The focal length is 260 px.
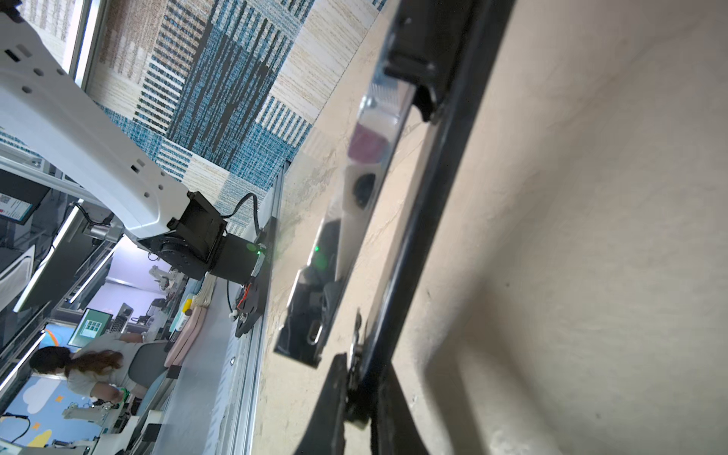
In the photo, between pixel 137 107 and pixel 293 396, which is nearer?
pixel 293 396

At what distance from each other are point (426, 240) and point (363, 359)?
42 mm

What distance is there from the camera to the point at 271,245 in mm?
413

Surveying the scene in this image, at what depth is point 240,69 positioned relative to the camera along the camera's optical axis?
20.93 inches

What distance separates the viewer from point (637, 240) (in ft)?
0.242

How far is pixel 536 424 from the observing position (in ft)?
0.252

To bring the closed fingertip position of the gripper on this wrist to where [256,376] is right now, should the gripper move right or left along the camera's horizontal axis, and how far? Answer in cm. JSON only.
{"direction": "left", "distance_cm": 10.4}

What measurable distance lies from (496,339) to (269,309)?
0.272 meters

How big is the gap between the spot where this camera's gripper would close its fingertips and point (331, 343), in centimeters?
9.1

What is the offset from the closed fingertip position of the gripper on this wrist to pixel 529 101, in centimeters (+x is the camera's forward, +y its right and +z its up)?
(2.8, 8.2, 10.5)

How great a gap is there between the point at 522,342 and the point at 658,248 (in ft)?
0.147

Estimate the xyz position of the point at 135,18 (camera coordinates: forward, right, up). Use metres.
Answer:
(0.463, -0.406, 0.349)

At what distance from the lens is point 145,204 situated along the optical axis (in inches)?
10.64

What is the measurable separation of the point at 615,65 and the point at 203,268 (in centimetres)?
39.1

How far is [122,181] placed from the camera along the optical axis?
0.831 feet

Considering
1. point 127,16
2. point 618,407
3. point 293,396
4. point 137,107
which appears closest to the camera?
point 618,407

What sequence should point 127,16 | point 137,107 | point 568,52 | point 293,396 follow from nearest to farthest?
point 568,52
point 293,396
point 127,16
point 137,107

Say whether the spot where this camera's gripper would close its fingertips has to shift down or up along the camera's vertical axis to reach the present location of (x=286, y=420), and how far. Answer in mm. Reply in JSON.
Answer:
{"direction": "down", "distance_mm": 84}

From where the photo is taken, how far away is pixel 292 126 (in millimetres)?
611

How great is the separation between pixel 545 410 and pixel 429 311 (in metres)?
0.054

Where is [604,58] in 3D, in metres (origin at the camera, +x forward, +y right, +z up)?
(0.102, 0.097, 0.062)

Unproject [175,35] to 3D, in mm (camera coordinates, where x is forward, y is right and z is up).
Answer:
(484, -349, 336)

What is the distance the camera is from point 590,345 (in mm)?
74

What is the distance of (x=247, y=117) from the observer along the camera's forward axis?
0.583 m

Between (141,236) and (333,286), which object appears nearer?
(333,286)

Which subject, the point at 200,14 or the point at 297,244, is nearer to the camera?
the point at 297,244

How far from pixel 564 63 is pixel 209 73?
0.616 m
